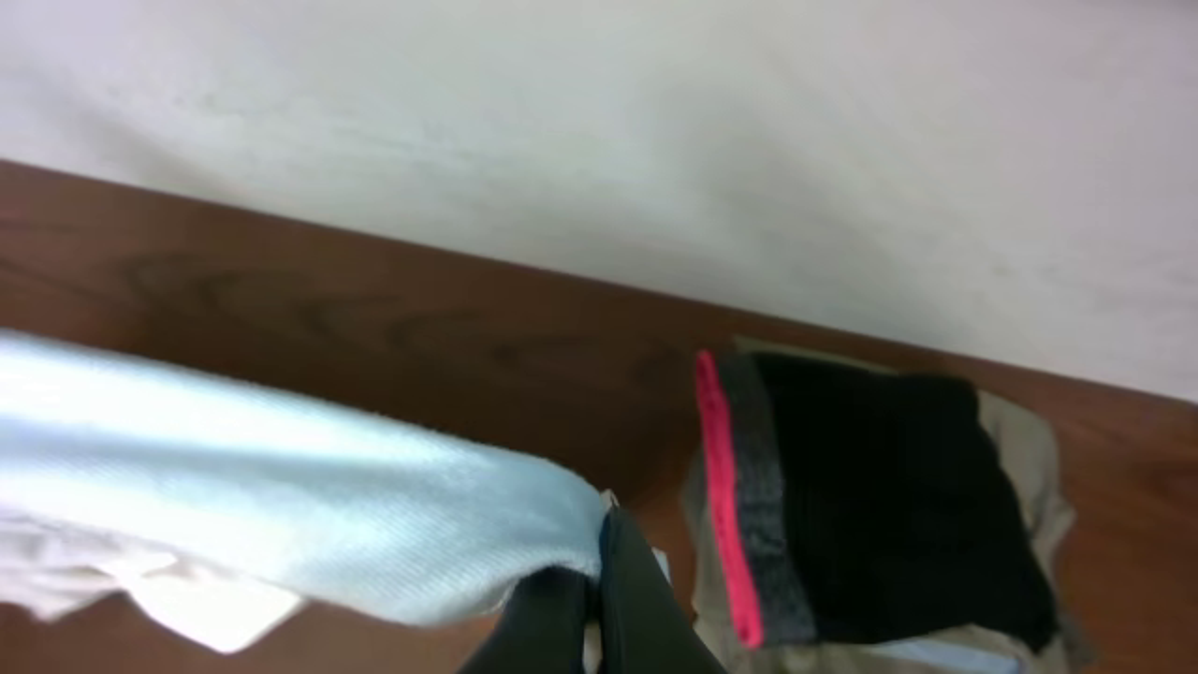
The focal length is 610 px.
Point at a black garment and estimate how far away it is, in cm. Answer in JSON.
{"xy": [908, 551], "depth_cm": 44.0}
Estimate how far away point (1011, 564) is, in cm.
43.2
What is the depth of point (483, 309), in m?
0.615
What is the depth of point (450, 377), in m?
0.575
